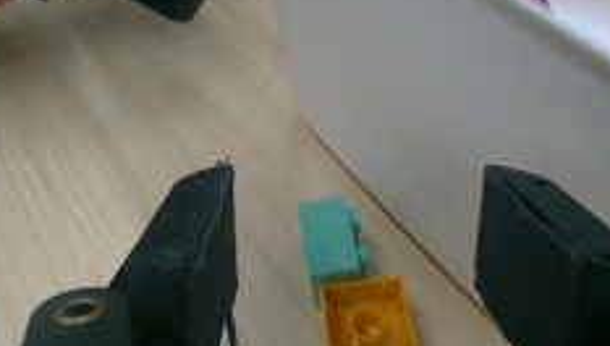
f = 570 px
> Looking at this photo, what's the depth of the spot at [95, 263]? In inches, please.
~9.8 in
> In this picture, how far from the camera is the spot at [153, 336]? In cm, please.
~7.1 cm
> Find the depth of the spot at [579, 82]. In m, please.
~0.110 m
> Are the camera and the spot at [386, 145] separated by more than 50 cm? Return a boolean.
False
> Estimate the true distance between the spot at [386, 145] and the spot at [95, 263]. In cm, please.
~13.8 cm
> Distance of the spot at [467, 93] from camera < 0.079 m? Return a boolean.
False
